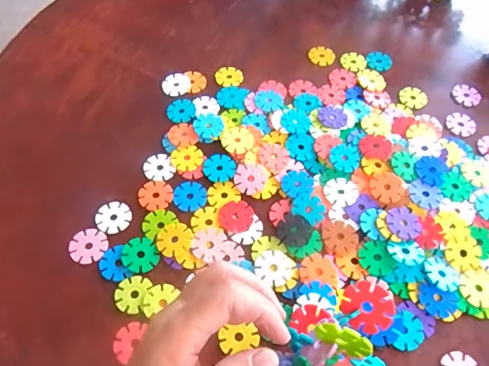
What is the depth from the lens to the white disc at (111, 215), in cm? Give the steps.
Edges: (94, 217), (132, 217)
Real span across the view ≈ 3.5 cm
Span in pixels = 132 − 94 = 38 px
Focal length ≈ 420 px
Distance from the camera = focal length × real span / span in pixels = 420 × 3.5 / 38 = 38.7 cm
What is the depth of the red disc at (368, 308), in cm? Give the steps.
Edges: (369, 276), (369, 335)
Real span across the view ≈ 3.6 cm
Span in pixels = 335 − 276 = 59 px
Distance from the camera = focal length × real span / span in pixels = 420 × 3.6 / 59 = 25.6 cm
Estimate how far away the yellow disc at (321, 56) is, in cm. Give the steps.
Edges: (307, 56), (336, 56)
Real span across the view ≈ 3.5 cm
Span in pixels = 336 − 307 = 29 px
Distance from the camera = focal length × real span / span in pixels = 420 × 3.5 / 29 = 50.7 cm
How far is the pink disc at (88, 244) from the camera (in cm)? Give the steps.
Edges: (68, 246), (108, 246)
Real span across the view ≈ 3.5 cm
Span in pixels = 108 − 68 = 40 px
Distance from the camera = focal length × real span / span in pixels = 420 × 3.5 / 40 = 36.8 cm
